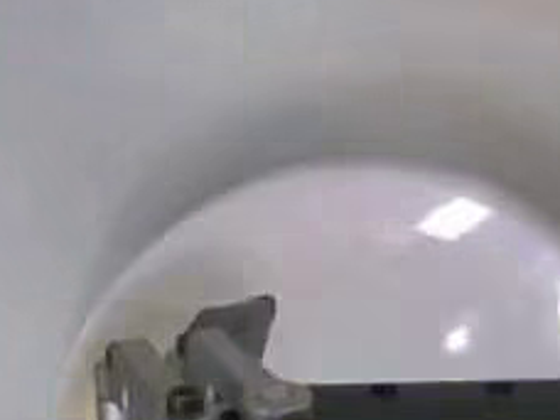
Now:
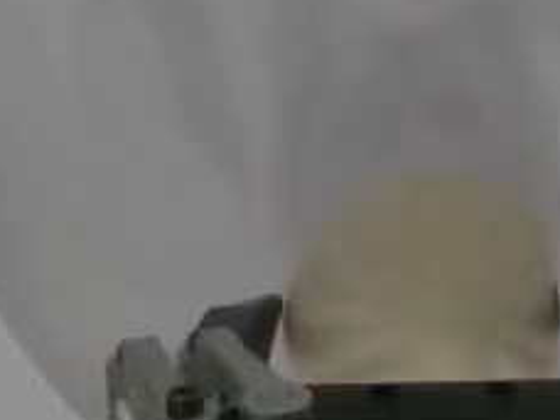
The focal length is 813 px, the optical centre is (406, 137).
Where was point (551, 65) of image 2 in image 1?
out of view
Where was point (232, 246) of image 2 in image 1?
out of view
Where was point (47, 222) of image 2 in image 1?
out of view
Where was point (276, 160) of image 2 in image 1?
out of view
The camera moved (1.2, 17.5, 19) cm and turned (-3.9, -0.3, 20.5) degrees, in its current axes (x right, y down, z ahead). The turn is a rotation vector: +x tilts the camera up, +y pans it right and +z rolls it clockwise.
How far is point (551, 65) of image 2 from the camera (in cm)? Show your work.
Same point in image 1: out of view, so can't triangulate
Depth ~ 25.0 cm
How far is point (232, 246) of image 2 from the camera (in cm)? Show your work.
Same point in image 1: out of view, so can't triangulate
Depth ~ 24.2 cm
